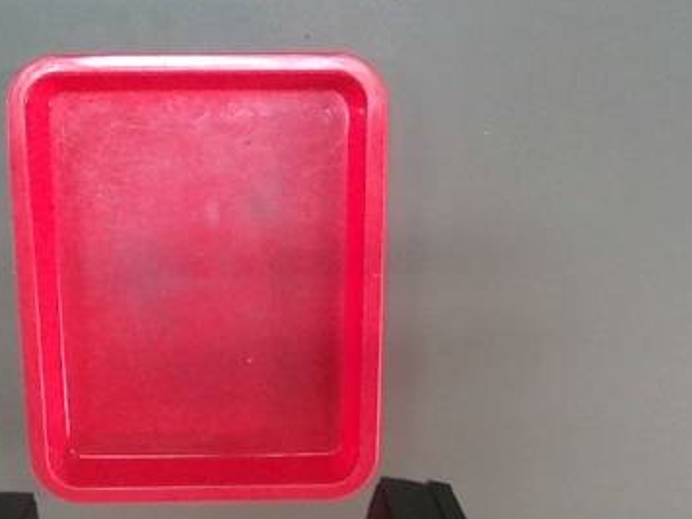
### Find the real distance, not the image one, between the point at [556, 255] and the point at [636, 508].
~9 inches

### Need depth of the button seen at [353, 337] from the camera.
No button in view, so I can't say.

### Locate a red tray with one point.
[28, 280]

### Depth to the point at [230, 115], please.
~21 inches

